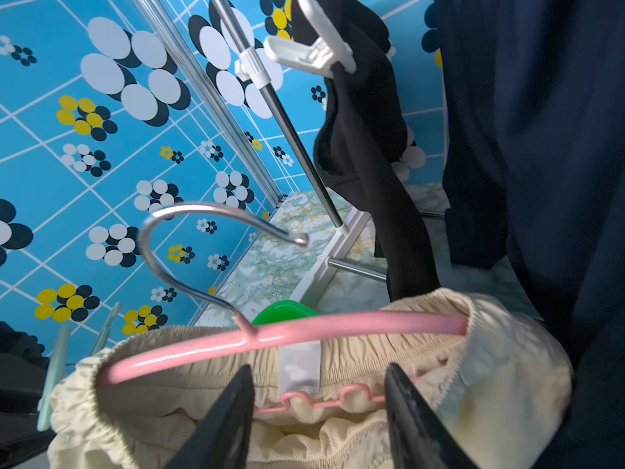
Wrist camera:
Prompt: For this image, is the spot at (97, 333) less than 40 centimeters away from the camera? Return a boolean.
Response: false

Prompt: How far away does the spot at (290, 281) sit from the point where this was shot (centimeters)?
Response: about 63 centimeters

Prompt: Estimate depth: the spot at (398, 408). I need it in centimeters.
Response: about 8 centimeters

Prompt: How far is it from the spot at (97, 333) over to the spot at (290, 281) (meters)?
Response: about 0.47 meters

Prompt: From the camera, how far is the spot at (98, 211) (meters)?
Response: about 0.60 meters

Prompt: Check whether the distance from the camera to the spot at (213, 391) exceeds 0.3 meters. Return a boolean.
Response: false

